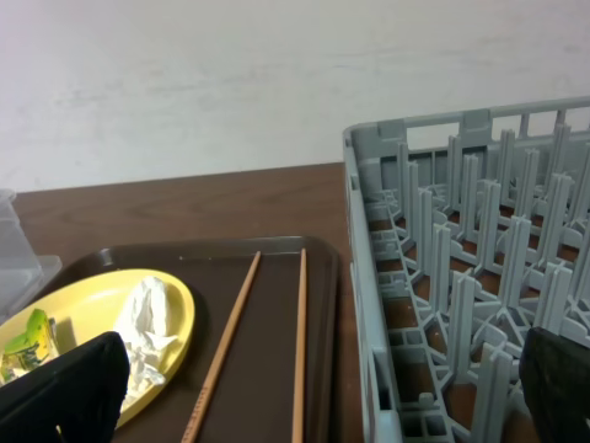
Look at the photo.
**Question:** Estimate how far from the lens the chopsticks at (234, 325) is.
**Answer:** 33.7 cm.

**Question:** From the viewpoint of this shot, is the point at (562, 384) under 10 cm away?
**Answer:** Yes.

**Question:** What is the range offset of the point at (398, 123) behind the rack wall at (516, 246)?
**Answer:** 16.9 cm.

